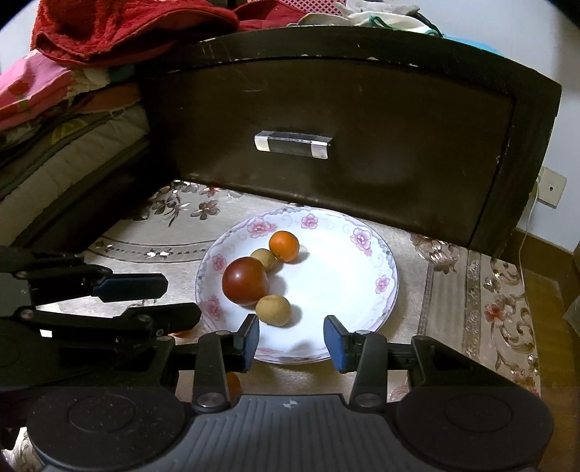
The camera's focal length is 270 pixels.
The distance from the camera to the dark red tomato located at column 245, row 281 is 22 centimetres.
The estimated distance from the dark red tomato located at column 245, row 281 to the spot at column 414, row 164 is 20 centimetres.
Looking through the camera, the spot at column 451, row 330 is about 20 centimetres away.
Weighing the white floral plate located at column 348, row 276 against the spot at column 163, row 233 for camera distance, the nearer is the white floral plate located at column 348, row 276.
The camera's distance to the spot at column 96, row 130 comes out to 29 centimetres.
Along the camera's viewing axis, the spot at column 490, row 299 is 22 centimetres out.
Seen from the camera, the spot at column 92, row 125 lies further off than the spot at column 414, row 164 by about 4 centimetres.
